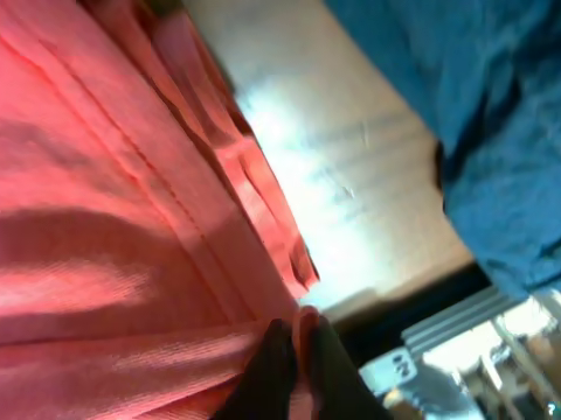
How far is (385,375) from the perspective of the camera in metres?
0.281

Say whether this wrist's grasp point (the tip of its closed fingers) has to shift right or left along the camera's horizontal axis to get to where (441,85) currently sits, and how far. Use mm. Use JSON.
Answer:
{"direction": "right", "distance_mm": 55}

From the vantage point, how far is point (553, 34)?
0.113 metres

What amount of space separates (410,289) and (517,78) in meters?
0.174

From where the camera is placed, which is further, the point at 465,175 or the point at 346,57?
the point at 465,175

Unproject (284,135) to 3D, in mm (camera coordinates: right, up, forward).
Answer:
(2, 29, 150)

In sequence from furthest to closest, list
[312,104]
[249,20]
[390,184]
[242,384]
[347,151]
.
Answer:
1. [390,184]
2. [347,151]
3. [312,104]
4. [249,20]
5. [242,384]

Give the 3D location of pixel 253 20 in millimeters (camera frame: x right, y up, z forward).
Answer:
(-8, 59, 118)

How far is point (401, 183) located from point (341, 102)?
0.204 feet

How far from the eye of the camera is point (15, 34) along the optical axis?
10.2 centimetres

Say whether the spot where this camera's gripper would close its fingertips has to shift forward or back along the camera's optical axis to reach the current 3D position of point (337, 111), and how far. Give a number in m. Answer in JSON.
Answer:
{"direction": "forward", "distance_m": 0.054}

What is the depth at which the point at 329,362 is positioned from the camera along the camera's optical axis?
0.070m

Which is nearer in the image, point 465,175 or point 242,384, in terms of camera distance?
point 242,384

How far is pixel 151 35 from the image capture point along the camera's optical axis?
0.112 meters

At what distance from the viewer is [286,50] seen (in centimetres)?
12.7

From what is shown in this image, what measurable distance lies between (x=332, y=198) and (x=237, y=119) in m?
0.069

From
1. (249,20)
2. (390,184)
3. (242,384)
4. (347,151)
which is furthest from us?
(390,184)

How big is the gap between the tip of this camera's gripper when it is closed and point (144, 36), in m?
0.096

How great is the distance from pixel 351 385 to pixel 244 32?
10.6 centimetres

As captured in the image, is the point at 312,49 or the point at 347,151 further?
the point at 347,151

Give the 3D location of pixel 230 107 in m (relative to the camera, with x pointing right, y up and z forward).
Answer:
(-0.017, 0.035, 0.131)

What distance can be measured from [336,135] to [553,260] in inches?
5.68

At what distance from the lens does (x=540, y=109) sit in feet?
0.414

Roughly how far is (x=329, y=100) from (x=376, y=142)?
0.034 metres

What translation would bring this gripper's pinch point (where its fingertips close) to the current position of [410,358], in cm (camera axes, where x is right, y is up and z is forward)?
(9.3, -7.6, 18.2)

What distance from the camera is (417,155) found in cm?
17.8

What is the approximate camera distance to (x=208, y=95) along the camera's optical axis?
0.403 feet
